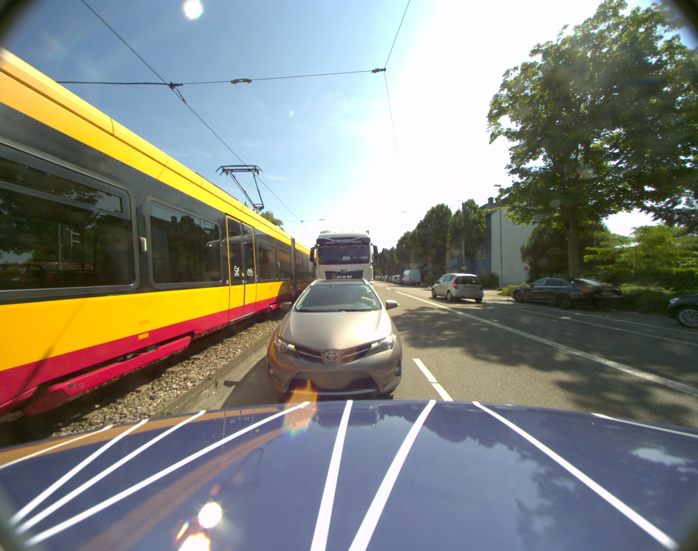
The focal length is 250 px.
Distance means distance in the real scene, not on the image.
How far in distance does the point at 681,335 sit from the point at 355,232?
1083 centimetres

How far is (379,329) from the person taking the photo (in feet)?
10.6

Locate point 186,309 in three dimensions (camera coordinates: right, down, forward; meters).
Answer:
(-2.69, 0.52, 4.03)

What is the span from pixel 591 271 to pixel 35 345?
25.6 meters

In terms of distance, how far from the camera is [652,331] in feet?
23.7

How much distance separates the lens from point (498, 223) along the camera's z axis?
30.9 meters

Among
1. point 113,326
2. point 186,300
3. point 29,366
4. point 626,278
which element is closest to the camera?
point 29,366

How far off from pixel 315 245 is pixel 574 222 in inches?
601

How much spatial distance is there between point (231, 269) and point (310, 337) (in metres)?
4.69

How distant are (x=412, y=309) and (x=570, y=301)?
6933 mm

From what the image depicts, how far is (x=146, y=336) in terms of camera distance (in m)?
3.29

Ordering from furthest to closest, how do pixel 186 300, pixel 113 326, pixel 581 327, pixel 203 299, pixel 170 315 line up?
pixel 581 327
pixel 203 299
pixel 186 300
pixel 170 315
pixel 113 326

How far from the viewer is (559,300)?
11.4 meters

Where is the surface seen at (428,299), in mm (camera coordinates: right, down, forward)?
(4968, 1373, 15638)

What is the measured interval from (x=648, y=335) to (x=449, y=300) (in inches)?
344

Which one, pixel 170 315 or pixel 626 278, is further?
pixel 626 278

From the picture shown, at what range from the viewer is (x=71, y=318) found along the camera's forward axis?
7.81ft

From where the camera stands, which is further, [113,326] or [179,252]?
[179,252]

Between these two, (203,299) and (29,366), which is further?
(203,299)

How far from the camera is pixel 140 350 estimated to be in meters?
3.19

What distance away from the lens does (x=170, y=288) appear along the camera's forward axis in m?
6.03

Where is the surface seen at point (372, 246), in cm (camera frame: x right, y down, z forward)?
(93, -135, 1054)

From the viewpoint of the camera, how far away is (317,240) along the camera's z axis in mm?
10359
